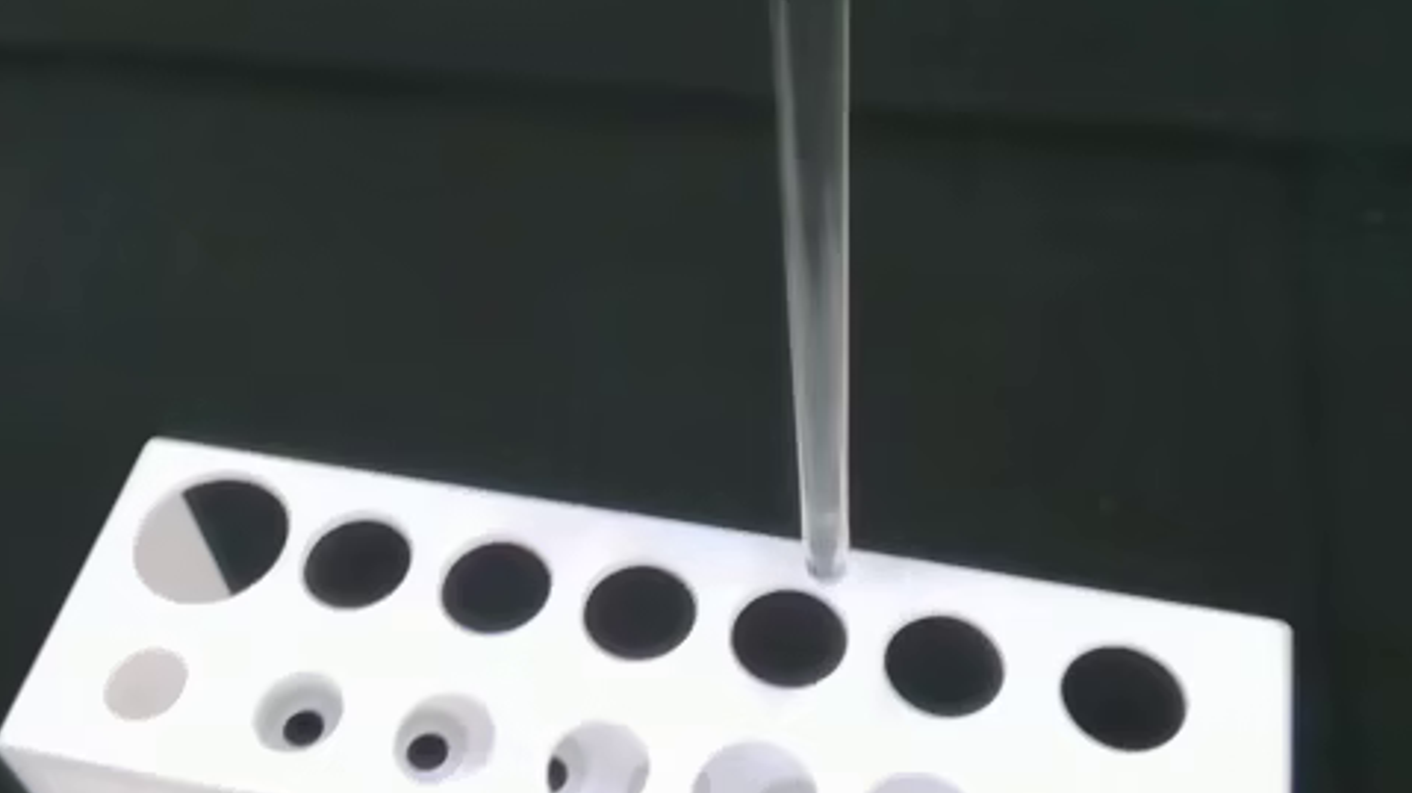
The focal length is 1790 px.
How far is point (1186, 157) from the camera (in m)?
0.532
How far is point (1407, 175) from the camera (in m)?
0.521
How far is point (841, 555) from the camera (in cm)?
33.9
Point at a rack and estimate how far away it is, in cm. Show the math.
Position in the image: (658, 738)
Edges: (16, 700), (1289, 700)
Span in pixels = 1289 - 16 = 1273 px
True span: about 23.4 cm
Distance = focal length * true span / span in pixels = 1790 * 23.4 / 1273 = 32.9 cm
